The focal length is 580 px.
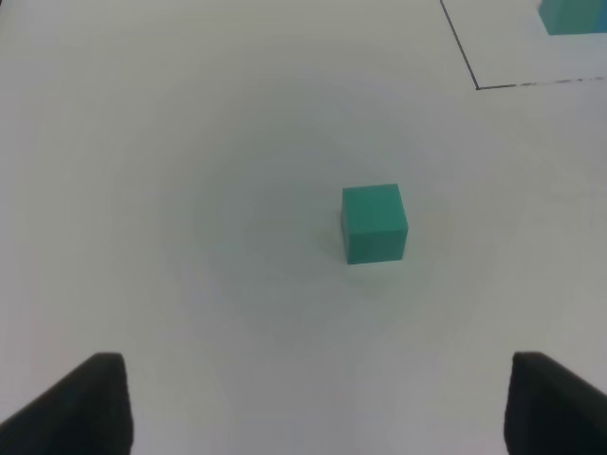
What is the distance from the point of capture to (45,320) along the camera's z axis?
1.322 ft

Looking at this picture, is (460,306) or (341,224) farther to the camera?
(341,224)

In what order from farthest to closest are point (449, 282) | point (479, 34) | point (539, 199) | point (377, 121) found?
1. point (479, 34)
2. point (377, 121)
3. point (539, 199)
4. point (449, 282)

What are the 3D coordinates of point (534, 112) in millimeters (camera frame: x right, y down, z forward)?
(203, -98, 510)

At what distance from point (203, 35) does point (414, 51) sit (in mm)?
210

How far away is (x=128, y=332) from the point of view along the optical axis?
1.300 feet

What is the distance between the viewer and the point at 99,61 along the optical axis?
56.2cm

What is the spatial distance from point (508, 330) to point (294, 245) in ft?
0.529

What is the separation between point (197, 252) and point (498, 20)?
38.9cm

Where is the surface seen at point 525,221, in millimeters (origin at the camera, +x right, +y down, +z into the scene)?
(170, -2, 443)

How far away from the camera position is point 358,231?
39.1 centimetres

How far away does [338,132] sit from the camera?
0.501 metres

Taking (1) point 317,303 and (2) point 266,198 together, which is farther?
(2) point 266,198

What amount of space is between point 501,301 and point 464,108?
19.2cm

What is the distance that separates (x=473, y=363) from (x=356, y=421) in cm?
8.7

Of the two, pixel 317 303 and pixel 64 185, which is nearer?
pixel 317 303

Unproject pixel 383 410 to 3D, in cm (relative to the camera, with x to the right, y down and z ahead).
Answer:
(5.0, 11.6, 36.1)

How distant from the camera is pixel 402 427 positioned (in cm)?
35.5

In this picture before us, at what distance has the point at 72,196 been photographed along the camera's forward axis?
46.6cm

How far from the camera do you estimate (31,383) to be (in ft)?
1.236

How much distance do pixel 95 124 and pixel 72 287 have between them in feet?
0.542

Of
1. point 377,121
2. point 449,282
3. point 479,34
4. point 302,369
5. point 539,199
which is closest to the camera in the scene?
point 302,369

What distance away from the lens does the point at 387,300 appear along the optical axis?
40.6 centimetres
